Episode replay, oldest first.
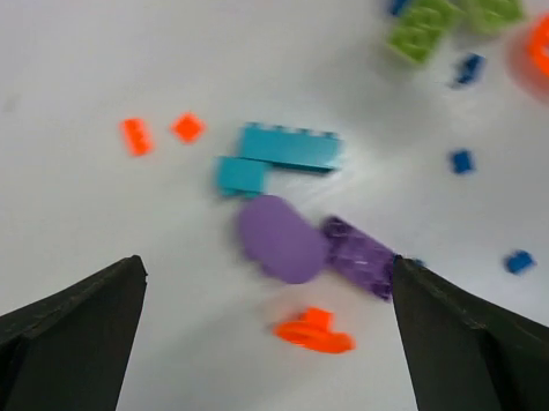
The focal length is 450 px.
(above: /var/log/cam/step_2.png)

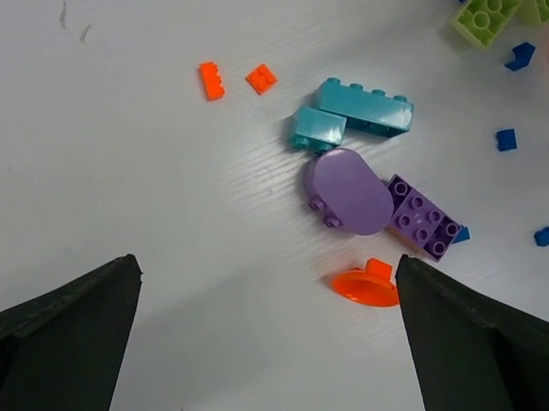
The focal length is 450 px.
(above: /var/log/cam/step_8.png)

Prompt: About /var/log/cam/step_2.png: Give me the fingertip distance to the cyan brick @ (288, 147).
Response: 5.8 in.

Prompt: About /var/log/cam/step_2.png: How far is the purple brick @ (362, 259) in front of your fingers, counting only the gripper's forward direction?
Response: 3.3 in.

